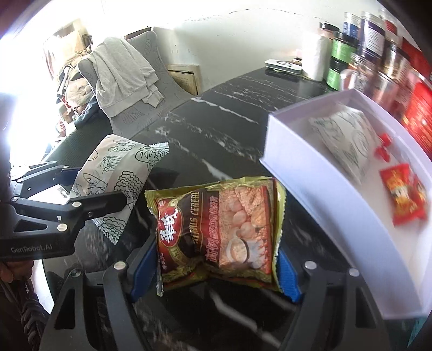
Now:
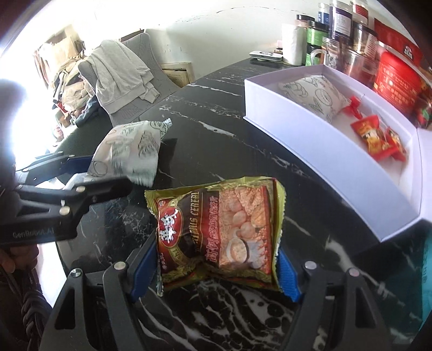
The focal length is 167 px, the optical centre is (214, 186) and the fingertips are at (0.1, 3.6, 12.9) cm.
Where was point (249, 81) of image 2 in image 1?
[273, 117]
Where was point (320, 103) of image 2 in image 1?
[356, 152]
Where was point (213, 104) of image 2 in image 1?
[222, 133]
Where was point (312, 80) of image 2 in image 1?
[349, 117]
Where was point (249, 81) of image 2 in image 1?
[274, 117]
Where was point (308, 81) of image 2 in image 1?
[345, 118]
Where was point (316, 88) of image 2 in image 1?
[354, 130]
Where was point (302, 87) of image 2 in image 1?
[337, 126]
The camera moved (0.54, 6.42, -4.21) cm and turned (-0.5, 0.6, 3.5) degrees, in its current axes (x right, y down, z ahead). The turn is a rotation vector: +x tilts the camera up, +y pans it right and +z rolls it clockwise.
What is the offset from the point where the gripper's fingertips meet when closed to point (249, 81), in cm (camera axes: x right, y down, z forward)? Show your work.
Match in image 1: (273, 117)
Lens distortion: too large to triangulate
Estimated depth ≈ 16.4 cm
Right of the camera ≈ 4.0 cm
Down from the camera ≈ -12.4 cm
From the fingertips = (right, down, depth) - fingertips = (4.0, -12.4, 16.4) - (0.1, 3.6, 12.9) = (3.9, -16.0, 3.5) cm
Is that point where the fingertips would close? no
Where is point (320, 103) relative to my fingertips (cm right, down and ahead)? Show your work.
Match in image 1: (356, 152)
Lens distortion: too large to triangulate
Estimated depth ≈ 16.8 cm
Right of the camera ≈ 14.0 cm
Down from the camera ≈ -11.1 cm
From the fingertips = (right, down, depth) - fingertips = (14.0, -11.1, 16.8) - (0.1, 3.6, 12.9) = (13.9, -14.7, 3.9) cm
Is that point where the fingertips would close? no
